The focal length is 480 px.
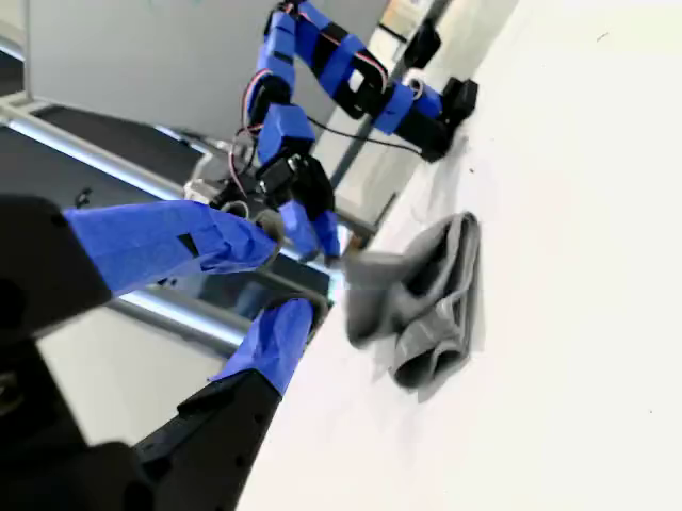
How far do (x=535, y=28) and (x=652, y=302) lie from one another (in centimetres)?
38.0

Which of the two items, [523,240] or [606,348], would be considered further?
[523,240]

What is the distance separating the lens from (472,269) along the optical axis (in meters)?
0.392

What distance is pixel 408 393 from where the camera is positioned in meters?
0.400

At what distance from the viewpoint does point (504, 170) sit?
1.386 feet

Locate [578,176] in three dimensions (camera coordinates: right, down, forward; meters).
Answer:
(0.153, -0.052, 0.318)

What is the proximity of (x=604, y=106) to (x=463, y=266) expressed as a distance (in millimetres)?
150

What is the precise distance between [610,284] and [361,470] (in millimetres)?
267

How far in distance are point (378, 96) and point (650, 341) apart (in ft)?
1.443

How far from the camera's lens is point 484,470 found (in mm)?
276

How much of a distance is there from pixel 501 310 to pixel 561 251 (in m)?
0.057

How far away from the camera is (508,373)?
0.294 meters

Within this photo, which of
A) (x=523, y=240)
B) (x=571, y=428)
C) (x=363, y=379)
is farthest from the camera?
(x=363, y=379)

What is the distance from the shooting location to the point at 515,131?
437 millimetres

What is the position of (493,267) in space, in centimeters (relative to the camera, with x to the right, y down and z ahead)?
(11.3, 1.0, 36.4)

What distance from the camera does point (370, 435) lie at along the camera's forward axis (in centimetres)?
42.9

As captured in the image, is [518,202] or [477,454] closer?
[477,454]

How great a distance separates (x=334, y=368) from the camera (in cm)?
60.3

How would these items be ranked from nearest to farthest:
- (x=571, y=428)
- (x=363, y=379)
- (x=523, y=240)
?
(x=571, y=428) < (x=523, y=240) < (x=363, y=379)

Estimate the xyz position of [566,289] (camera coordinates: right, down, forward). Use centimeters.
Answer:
(12.9, 2.0, 28.1)

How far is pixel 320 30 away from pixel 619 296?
470mm

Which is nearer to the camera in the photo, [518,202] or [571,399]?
[571,399]

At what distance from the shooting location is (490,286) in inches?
14.04
